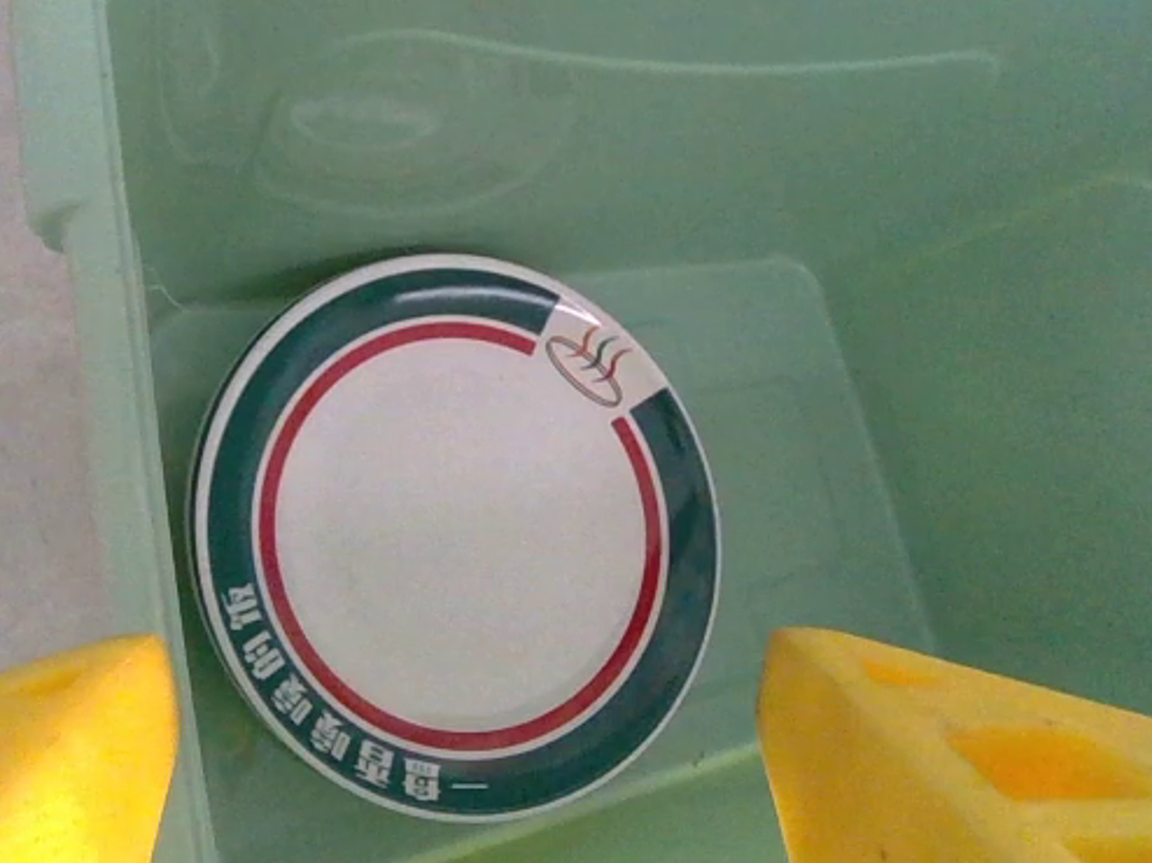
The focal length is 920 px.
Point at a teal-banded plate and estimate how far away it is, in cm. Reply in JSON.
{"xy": [458, 523], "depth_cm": 30.0}
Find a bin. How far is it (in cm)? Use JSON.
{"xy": [877, 157], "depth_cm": 34.3}
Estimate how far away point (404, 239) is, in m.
0.322
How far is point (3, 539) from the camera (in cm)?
28.7
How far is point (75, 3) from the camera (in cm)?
14.5
